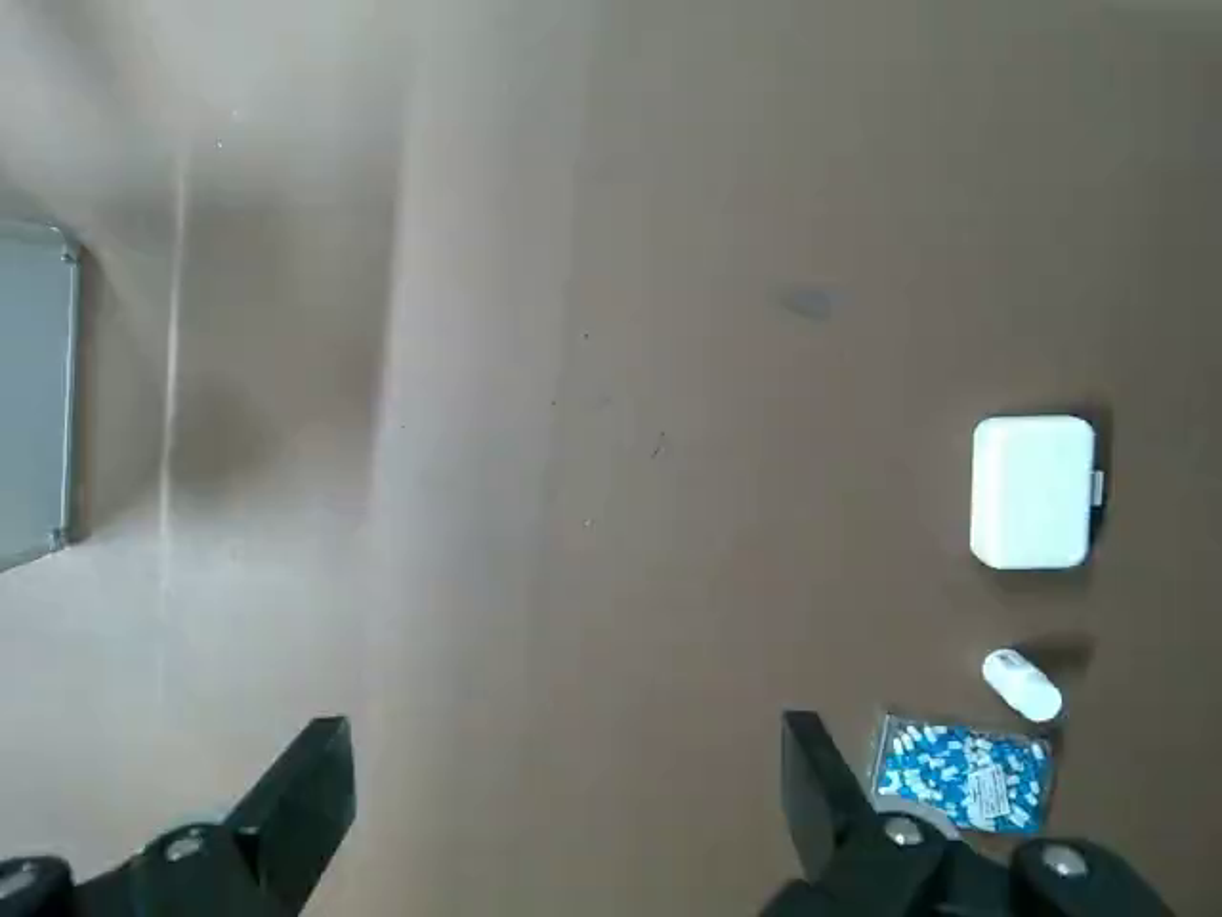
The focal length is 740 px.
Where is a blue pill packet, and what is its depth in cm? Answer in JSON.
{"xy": [986, 778], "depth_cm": 57.3}
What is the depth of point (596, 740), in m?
0.593
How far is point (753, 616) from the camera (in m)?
0.572
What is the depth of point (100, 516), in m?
0.582
